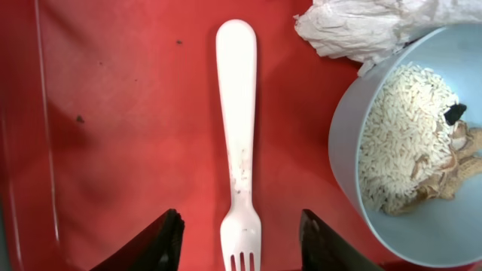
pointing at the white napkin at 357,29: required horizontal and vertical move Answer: 56 mm to the right and 67 mm up, roughly.
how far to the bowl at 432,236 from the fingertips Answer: About 123 mm.
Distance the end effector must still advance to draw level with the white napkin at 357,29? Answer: Close to 56 mm.
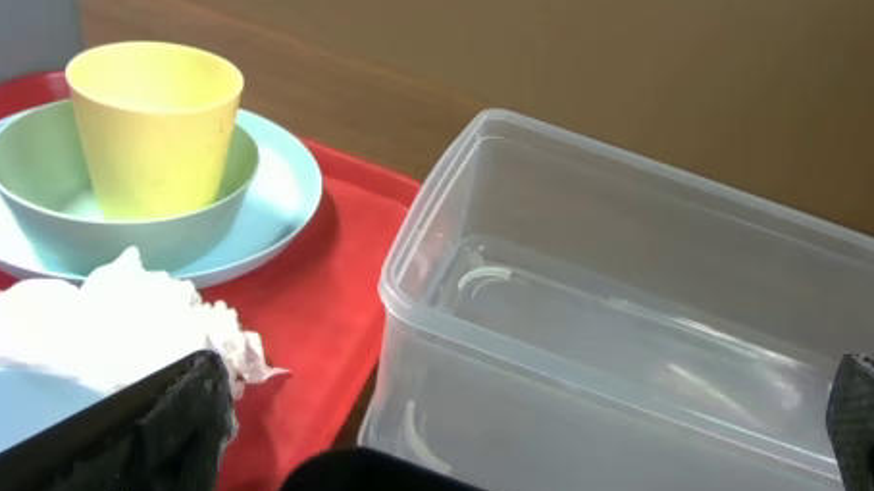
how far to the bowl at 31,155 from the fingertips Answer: About 331 mm.
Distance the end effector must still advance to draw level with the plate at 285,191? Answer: Close to 256 mm.
